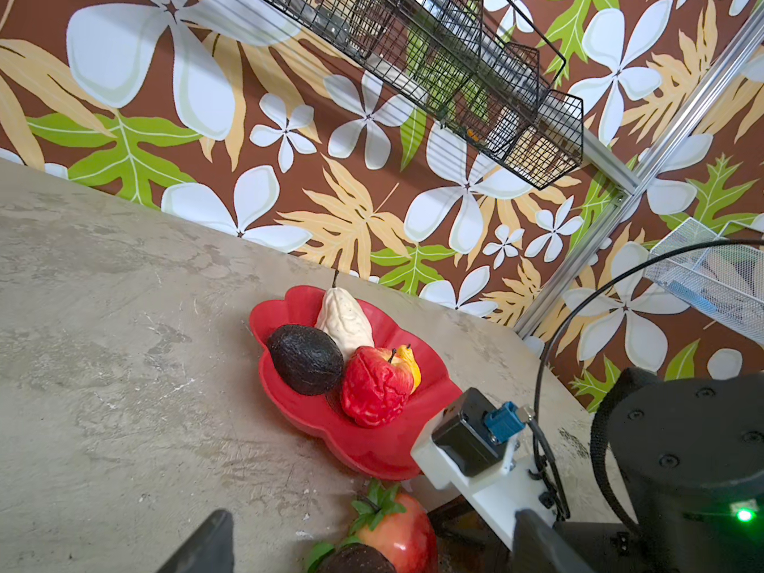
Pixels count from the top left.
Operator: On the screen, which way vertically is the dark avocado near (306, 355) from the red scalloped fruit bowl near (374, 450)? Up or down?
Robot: up
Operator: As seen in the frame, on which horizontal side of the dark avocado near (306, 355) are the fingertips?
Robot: right
